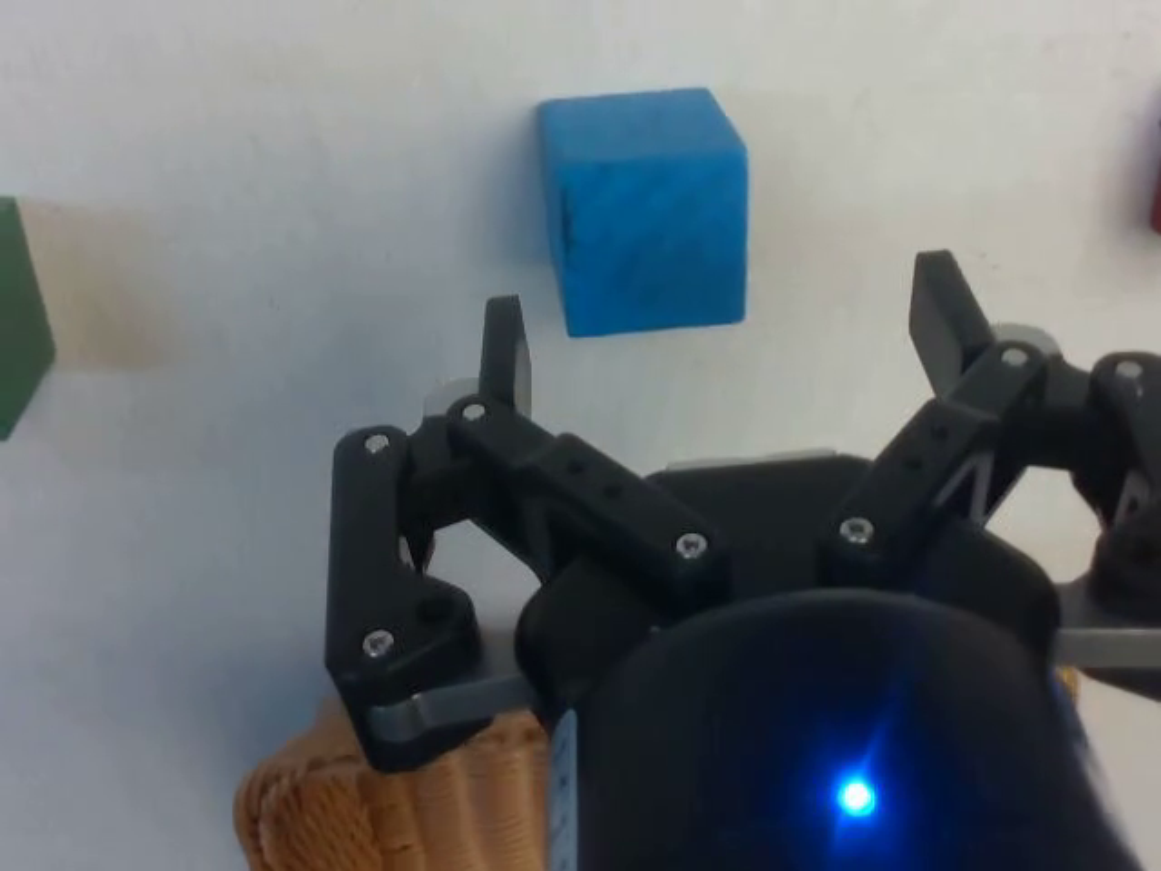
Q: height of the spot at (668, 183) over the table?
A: 5.4 centimetres.
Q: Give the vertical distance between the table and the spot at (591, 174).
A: 5.4 centimetres.
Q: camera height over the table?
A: 31.0 centimetres.
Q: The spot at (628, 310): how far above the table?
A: 5.4 centimetres.
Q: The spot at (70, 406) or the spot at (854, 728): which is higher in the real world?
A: The spot at (854, 728).
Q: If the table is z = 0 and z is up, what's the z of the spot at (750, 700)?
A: 23.3 centimetres.
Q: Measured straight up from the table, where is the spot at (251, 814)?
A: 6.5 centimetres.
